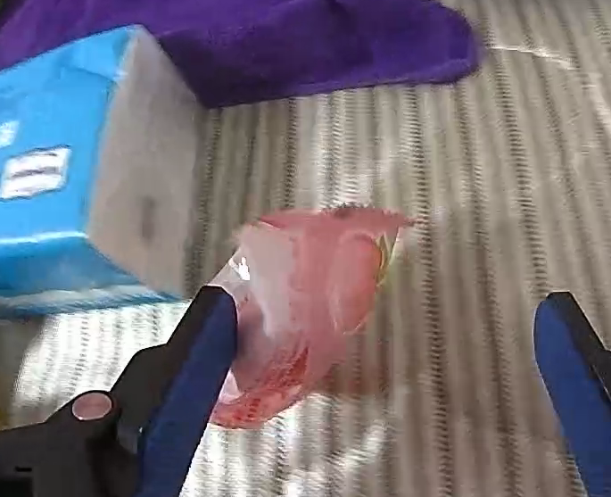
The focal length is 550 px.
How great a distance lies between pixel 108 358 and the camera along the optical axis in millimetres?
187

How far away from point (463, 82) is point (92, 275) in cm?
14.5

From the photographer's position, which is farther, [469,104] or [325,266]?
[469,104]

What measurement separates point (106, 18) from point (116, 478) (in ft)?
0.885

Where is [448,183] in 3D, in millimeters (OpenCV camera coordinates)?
(47, -21, 175)

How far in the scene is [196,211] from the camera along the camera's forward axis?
20.2 cm

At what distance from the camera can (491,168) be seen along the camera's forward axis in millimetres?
172

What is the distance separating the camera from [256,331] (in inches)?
4.94

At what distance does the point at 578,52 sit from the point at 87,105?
176 millimetres

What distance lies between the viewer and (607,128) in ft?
0.539

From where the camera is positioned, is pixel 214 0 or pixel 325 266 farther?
pixel 214 0

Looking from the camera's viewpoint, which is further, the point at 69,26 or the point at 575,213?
the point at 69,26

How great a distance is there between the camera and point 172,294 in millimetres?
180

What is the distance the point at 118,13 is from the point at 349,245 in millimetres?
222

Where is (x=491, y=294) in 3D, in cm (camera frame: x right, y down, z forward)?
(5.4, 1.4, 15.5)

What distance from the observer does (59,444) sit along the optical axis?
0.073 meters

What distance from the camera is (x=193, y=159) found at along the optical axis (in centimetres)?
20.9
